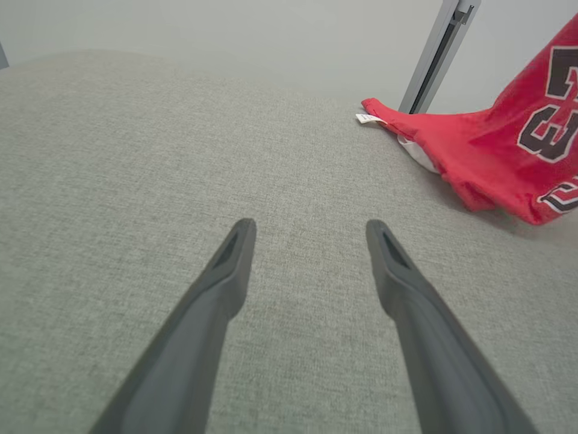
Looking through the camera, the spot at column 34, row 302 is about 143 mm away.
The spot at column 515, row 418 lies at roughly 46 mm from the camera.
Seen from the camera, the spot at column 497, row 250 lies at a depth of 201 mm.
